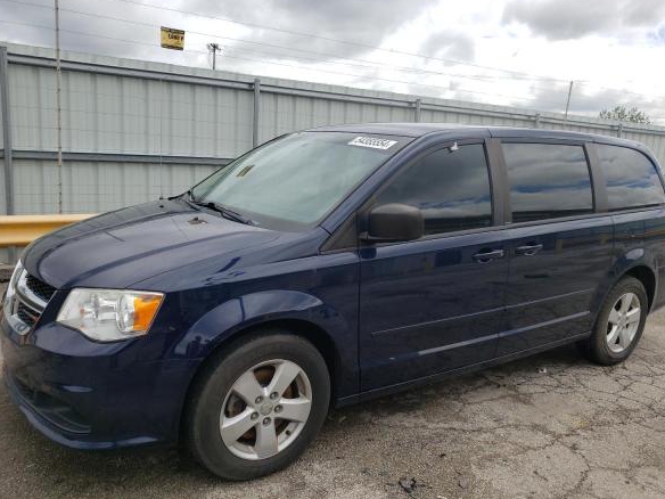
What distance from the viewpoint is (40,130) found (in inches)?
286

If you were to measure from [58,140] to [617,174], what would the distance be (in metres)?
6.32

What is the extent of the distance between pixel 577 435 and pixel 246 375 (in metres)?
2.03

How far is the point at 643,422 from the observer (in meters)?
3.60

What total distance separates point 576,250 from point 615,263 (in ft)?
1.74

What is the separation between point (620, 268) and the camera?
4252mm

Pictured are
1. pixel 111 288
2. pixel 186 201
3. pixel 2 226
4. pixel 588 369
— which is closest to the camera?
pixel 111 288

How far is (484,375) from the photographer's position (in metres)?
4.21

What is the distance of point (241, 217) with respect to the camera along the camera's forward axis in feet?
10.3

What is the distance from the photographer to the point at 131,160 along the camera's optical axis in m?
7.92

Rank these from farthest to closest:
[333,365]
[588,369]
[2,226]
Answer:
[2,226] > [588,369] > [333,365]

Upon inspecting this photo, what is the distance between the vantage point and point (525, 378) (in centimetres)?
419

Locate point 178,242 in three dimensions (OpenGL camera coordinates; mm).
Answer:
(-725, 35, -2738)

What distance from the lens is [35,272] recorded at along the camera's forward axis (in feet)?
8.81

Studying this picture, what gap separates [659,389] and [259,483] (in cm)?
304

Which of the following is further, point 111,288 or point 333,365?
point 333,365

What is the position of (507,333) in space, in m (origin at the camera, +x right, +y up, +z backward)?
(1.10, -0.52, -3.63)

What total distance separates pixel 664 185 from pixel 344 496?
151 inches

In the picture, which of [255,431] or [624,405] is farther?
[624,405]

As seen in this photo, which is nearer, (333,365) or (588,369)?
(333,365)

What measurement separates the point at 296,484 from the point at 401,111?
8.41 meters

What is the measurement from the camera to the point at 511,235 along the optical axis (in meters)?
3.51

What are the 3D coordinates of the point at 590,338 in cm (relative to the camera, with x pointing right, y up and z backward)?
(194, -67, -437)
